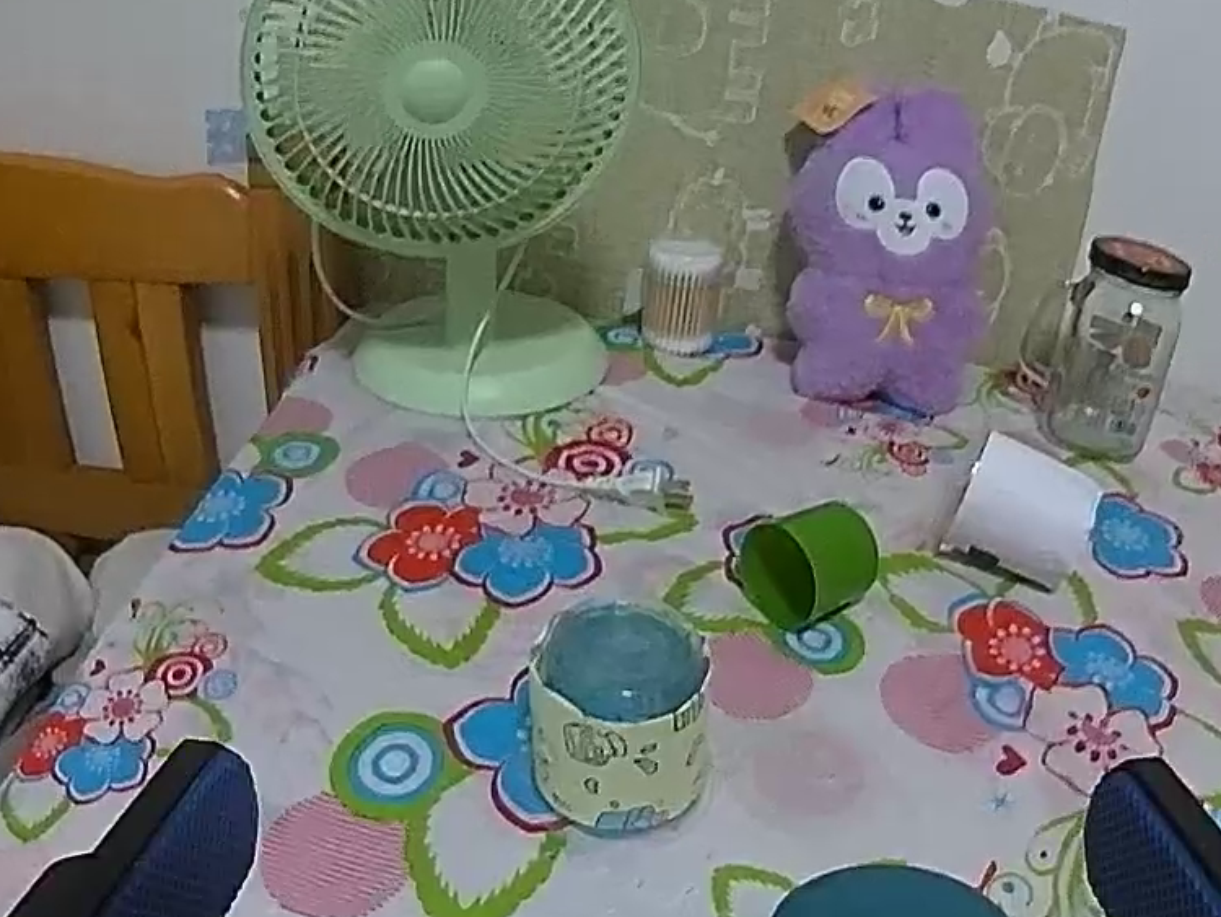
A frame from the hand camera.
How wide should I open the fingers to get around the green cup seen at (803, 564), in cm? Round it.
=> 7
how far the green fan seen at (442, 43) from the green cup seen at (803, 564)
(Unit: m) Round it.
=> 0.32
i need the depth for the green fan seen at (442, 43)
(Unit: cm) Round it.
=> 47
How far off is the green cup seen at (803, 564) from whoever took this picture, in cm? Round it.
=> 49
